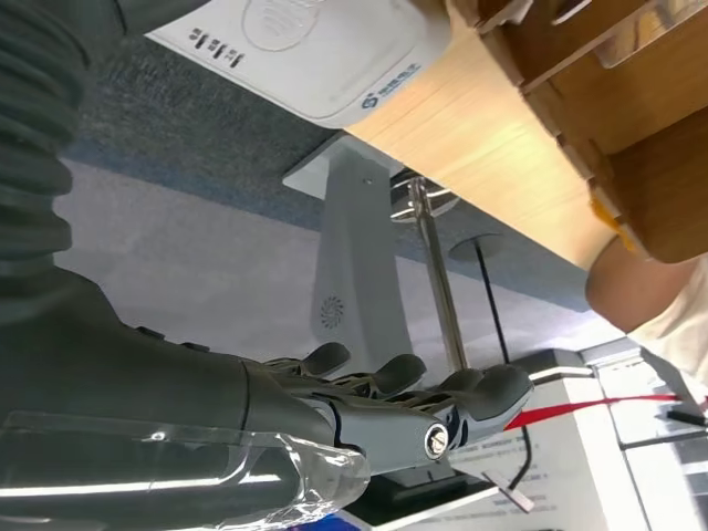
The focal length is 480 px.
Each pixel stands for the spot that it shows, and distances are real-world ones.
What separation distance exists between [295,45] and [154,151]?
1348mm

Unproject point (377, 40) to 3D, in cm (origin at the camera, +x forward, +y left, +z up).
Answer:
(21.3, -1.1, 10.0)

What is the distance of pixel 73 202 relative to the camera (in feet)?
5.25

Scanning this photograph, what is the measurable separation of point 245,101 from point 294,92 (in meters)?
1.14

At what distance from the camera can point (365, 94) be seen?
24.3cm

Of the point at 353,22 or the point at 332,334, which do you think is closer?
the point at 353,22

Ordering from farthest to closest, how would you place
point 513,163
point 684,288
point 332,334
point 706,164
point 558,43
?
point 332,334
point 684,288
point 513,163
point 706,164
point 558,43

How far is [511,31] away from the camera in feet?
0.56

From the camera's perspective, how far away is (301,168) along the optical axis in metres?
1.52

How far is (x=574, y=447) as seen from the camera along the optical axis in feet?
16.03

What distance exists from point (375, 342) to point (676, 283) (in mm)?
823

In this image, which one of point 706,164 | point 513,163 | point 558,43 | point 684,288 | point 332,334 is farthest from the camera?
point 332,334

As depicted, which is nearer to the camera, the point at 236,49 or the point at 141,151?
the point at 236,49

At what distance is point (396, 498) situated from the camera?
1.01 m

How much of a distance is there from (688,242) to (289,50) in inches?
7.63

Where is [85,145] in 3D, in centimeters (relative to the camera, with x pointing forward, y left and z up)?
(136.1, 73.6, 33.1)

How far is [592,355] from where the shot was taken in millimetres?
6005

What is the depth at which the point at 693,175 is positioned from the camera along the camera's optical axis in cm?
20.1

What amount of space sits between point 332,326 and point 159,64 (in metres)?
0.78

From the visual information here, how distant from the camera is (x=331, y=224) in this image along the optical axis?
141.5cm

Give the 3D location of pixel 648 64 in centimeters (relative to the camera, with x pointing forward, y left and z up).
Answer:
(19.3, -12.5, 8.5)

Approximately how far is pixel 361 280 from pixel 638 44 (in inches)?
44.64

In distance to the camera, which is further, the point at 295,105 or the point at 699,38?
the point at 295,105
